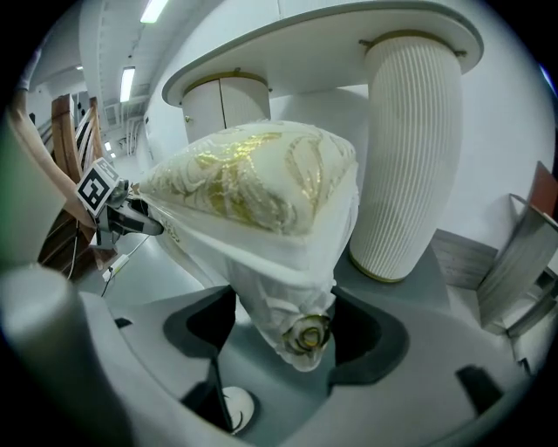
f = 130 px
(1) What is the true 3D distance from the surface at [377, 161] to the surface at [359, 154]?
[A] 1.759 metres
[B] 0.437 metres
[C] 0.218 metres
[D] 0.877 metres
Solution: [B]
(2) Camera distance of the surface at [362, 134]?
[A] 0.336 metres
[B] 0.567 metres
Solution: [B]
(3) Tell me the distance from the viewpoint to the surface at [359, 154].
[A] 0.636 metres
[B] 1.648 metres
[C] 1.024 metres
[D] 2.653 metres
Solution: [A]
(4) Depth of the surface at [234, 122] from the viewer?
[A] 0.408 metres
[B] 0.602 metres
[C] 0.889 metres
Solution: [A]
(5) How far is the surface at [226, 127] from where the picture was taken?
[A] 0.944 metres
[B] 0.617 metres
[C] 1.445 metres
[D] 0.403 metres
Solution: [D]
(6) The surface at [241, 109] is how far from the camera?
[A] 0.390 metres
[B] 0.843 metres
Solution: [A]
